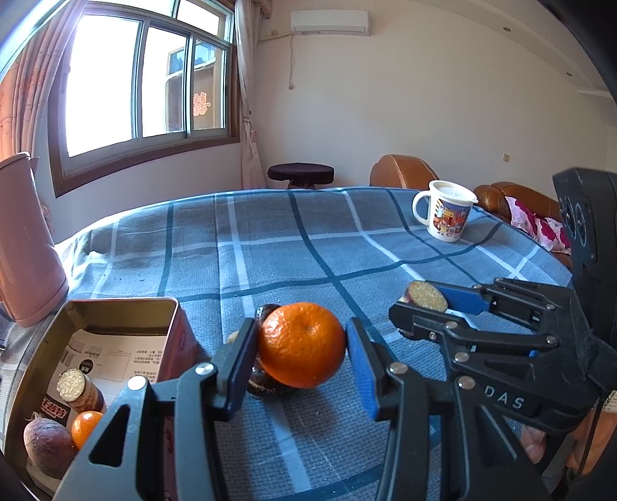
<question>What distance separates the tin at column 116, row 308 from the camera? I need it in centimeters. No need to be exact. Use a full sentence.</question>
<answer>Looking through the camera, the tin at column 116, row 308 is about 17 centimeters away.</answer>
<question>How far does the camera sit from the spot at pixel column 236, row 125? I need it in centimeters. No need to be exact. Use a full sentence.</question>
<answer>From the lens, the spot at pixel column 236, row 125 is about 199 centimeters away.</answer>
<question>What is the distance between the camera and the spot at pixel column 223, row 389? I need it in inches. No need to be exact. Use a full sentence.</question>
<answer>From the lens, the spot at pixel column 223, row 389 is about 3 inches away.</answer>
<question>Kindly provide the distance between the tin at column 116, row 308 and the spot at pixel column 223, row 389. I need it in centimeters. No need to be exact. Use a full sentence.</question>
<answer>The estimated distance from the spot at pixel column 223, row 389 to the tin at column 116, row 308 is 18 centimeters.</answer>
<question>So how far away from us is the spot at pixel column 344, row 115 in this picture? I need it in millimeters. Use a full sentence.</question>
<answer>The spot at pixel column 344, row 115 is at a depth of 2048 millimeters.</answer>
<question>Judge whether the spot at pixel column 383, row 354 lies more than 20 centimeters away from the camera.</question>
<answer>Nope</answer>
